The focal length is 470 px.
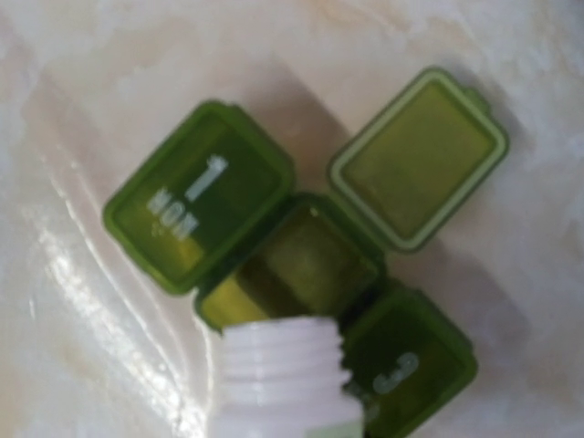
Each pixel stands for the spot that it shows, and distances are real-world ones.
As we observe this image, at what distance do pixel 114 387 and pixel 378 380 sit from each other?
8.1 centimetres

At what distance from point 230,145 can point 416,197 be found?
0.044 m

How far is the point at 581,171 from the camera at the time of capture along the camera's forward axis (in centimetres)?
11.6

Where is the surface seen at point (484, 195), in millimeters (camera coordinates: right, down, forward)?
(53, -6, 119)

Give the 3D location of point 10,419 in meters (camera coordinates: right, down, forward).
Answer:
(-0.094, 0.068, 0.137)

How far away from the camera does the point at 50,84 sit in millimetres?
128

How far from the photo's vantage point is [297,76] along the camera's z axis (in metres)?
0.121

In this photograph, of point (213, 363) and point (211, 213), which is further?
point (213, 363)

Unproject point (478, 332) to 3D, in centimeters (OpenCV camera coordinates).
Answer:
(5.3, 3.1, 12.1)

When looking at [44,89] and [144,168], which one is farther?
[44,89]

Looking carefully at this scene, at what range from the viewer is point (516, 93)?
0.116 meters

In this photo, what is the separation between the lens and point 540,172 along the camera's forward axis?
0.384 feet

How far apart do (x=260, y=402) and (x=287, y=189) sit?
0.145ft

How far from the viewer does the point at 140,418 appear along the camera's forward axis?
5.21 inches

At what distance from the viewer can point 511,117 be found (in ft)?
0.383

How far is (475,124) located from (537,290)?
0.051 m

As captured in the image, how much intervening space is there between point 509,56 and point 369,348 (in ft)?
0.281

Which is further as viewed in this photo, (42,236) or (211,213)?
(42,236)

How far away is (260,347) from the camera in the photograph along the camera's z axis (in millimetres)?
81

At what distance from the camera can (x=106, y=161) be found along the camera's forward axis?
5.02 inches
